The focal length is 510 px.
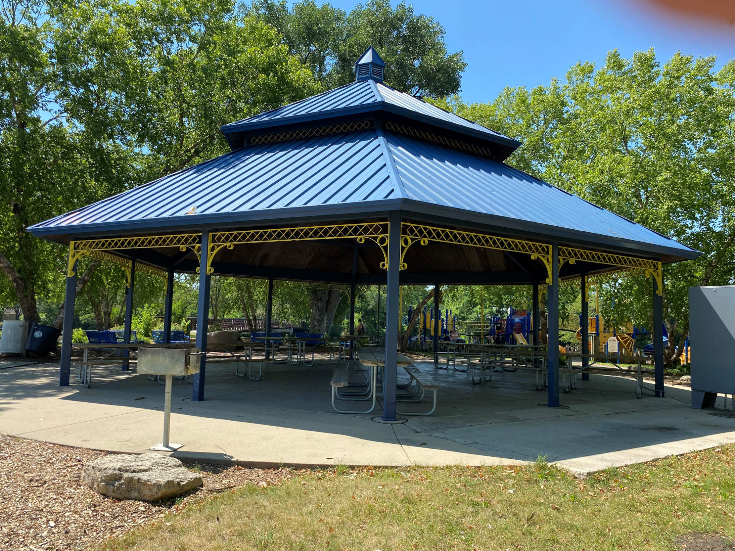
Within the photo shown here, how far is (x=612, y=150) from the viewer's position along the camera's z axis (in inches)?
786

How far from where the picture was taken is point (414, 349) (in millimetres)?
28344

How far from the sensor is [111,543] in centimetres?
368

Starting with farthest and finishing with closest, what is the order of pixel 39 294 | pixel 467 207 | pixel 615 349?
pixel 615 349 > pixel 39 294 > pixel 467 207

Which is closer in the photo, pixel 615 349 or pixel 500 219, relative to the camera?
pixel 500 219

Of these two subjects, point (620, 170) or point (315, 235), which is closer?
point (315, 235)

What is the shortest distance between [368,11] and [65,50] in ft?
69.6

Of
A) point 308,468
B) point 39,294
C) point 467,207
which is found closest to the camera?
point 308,468

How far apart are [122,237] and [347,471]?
7437mm

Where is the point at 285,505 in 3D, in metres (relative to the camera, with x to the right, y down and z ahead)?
(-0.69, 1.94, 4.32)

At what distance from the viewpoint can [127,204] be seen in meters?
10.4

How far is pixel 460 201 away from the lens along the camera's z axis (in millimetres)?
8031

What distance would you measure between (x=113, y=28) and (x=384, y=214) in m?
15.1

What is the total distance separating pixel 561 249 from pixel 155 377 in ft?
31.3

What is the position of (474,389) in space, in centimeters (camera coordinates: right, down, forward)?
(248, 264, 1190)

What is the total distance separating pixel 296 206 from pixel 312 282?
34.0ft

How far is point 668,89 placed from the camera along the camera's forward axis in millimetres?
18172

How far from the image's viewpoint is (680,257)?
36.5ft

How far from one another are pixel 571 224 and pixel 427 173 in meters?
2.72

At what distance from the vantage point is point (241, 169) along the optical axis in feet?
35.6

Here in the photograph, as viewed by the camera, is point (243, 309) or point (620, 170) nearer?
point (620, 170)

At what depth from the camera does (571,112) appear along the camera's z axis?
27188 mm

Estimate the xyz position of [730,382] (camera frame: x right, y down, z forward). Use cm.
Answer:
(660, 195, 934)
